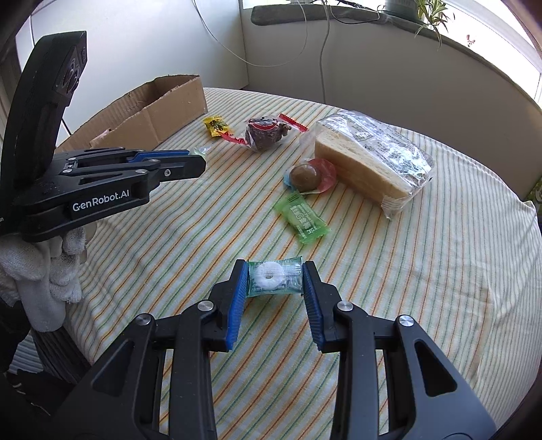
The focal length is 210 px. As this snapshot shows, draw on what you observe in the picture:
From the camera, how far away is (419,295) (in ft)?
0.378

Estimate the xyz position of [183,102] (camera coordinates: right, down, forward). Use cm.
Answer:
(-12.4, -15.6, 24.1)

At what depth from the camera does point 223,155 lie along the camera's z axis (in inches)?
8.67

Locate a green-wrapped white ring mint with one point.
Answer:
(274,277)

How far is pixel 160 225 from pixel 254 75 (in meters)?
0.703

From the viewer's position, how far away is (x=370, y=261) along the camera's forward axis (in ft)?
0.454

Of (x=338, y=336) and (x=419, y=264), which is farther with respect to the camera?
(x=419, y=264)

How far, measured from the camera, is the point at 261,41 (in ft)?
1.700

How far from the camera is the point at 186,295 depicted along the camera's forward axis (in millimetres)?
130

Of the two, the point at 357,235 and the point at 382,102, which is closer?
the point at 357,235

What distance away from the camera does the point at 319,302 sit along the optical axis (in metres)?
0.080

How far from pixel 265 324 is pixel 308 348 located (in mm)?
31

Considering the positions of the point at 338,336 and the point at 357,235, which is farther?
the point at 357,235

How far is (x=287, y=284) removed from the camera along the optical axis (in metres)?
0.114

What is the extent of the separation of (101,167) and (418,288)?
0.223 meters

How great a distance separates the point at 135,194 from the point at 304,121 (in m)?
0.224

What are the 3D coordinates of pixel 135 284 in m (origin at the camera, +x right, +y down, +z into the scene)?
(-0.110, 0.056, 0.135)

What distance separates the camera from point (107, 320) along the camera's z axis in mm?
114

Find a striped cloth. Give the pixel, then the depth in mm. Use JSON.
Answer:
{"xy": [423, 270], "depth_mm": 126}
